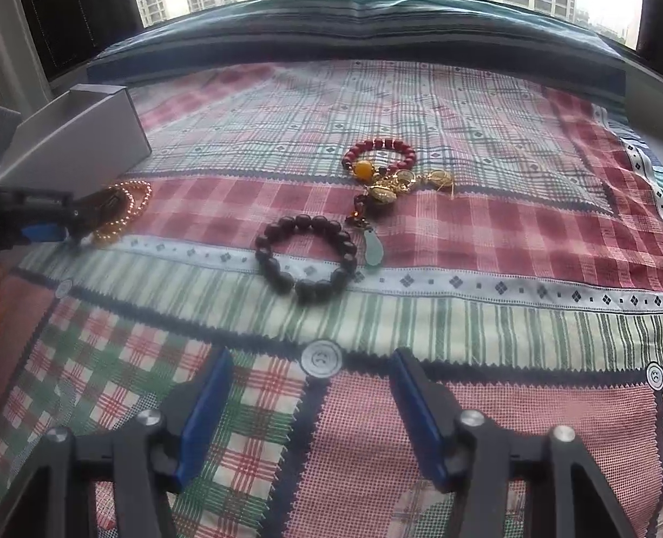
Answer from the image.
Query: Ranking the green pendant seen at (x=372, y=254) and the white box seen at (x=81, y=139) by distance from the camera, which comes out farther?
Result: the white box
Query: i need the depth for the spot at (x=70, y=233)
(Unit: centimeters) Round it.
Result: around 24 cm
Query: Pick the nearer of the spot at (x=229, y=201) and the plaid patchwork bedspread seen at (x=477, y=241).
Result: the plaid patchwork bedspread seen at (x=477, y=241)
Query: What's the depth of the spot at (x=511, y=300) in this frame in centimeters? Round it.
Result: around 20 cm
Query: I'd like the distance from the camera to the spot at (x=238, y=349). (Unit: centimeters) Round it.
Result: around 19 cm
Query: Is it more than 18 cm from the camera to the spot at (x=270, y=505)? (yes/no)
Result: no
